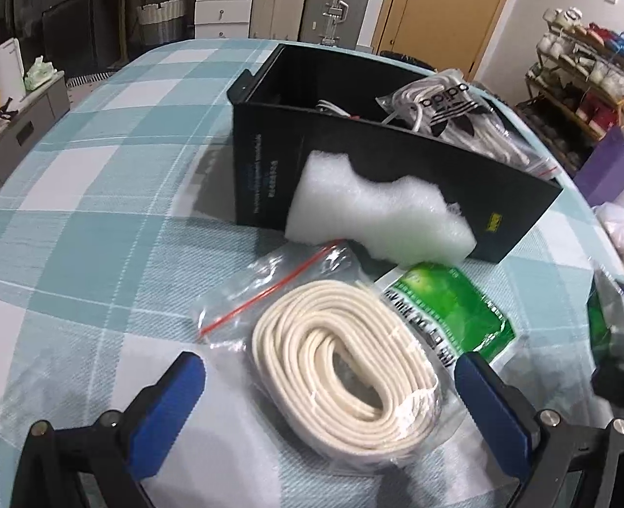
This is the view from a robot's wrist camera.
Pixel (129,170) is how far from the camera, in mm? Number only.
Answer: 181
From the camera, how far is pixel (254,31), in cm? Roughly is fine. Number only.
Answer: 141
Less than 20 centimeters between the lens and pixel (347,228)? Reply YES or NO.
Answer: YES
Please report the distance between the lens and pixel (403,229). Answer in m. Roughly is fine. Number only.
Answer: 0.12
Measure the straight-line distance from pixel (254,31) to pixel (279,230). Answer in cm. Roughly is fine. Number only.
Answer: 184
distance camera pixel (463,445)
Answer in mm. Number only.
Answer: 105
